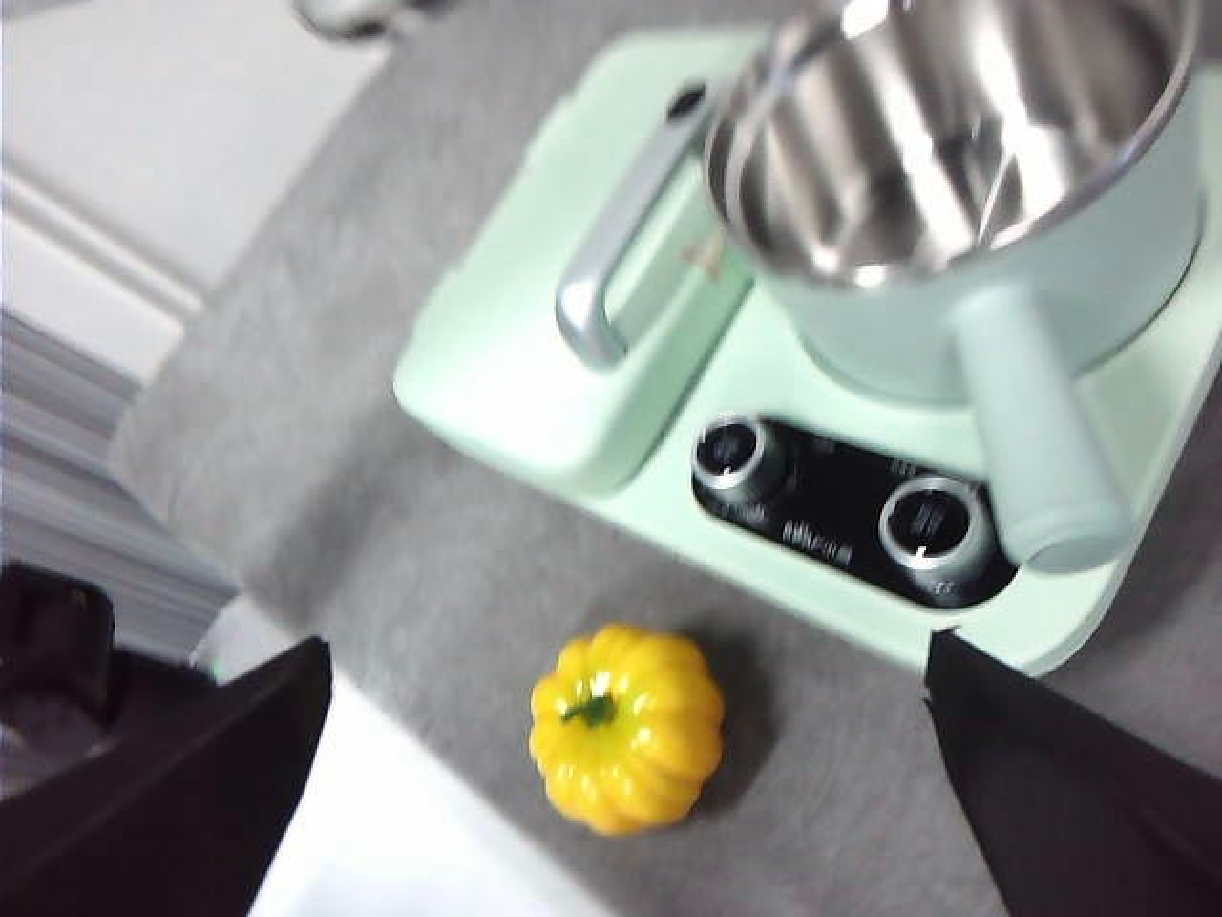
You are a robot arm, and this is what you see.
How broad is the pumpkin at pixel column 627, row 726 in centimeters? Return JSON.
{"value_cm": 8.0}
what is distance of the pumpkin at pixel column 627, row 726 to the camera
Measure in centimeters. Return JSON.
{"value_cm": 33.6}
